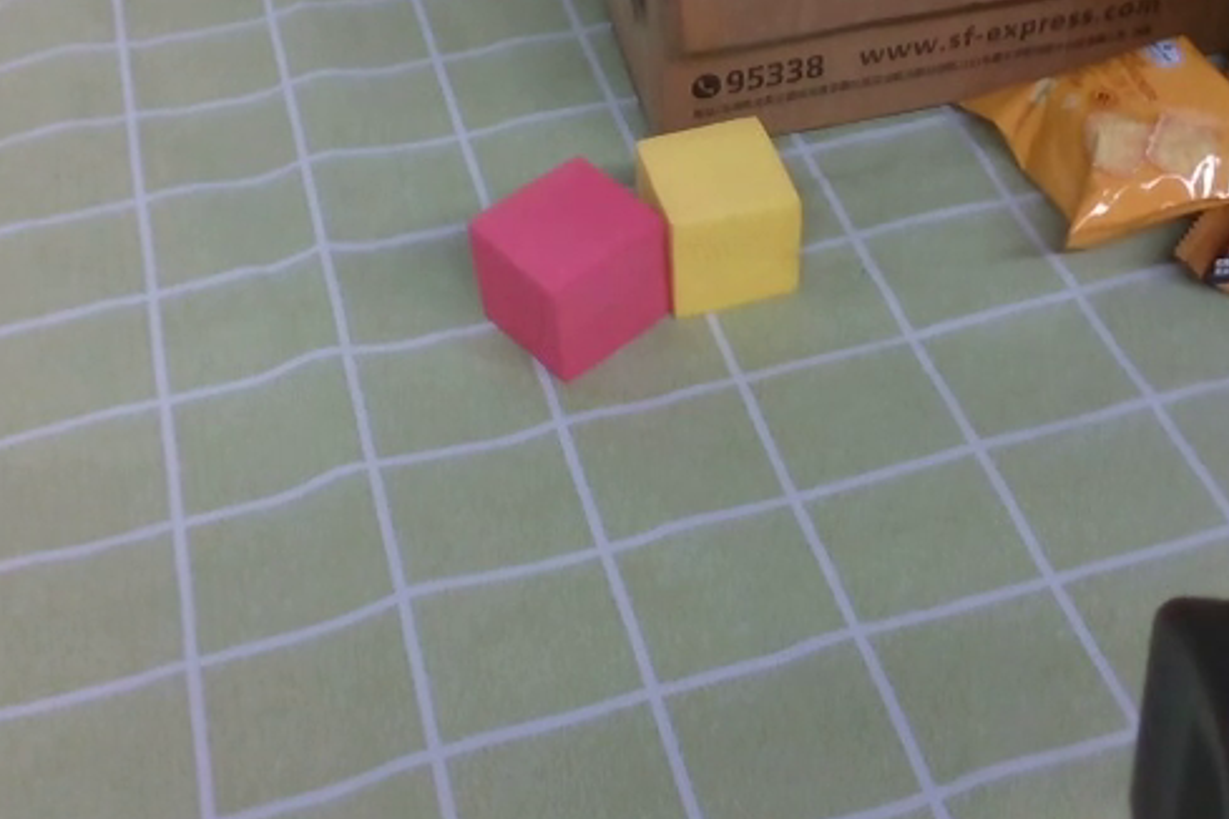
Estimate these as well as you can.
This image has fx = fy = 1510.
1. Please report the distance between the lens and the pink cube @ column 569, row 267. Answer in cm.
38.6 centimeters
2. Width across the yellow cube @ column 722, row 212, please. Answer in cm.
3.7 centimeters
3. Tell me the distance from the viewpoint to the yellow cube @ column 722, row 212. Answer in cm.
39.9 centimeters
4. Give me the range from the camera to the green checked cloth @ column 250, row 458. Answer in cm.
39.3 centimeters
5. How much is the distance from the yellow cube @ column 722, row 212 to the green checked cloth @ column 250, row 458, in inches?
5.4 inches
